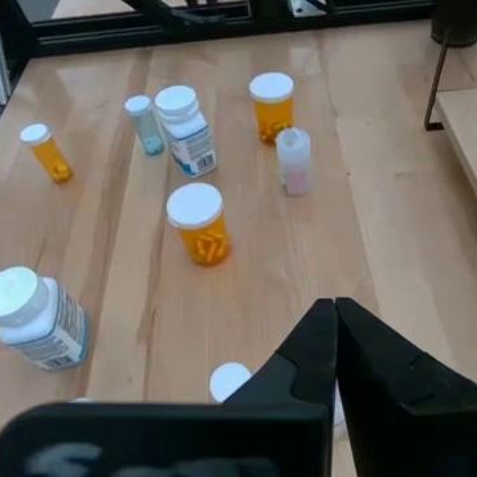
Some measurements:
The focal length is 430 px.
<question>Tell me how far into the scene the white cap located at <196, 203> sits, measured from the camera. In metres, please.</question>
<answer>0.347 m</answer>
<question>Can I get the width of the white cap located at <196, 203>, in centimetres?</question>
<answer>4.4 cm</answer>
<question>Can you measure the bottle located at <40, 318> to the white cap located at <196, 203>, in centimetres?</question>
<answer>13.9 cm</answer>
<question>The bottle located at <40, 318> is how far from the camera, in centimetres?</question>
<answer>29.5 cm</answer>
